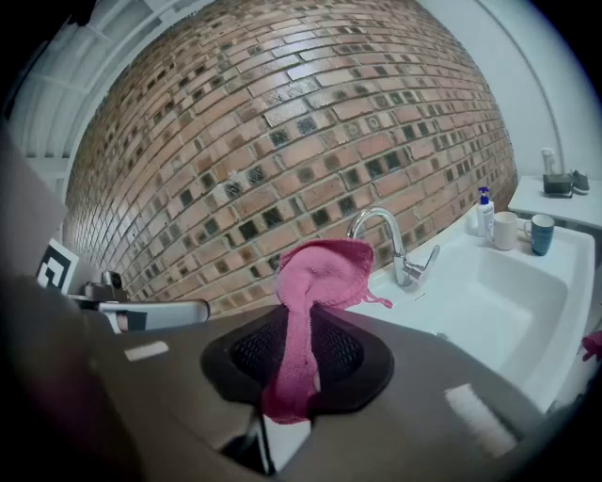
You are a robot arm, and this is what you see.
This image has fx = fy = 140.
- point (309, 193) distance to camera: 35.7cm
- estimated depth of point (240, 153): 32.5cm
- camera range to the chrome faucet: 33.6cm
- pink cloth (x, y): (320, 273)
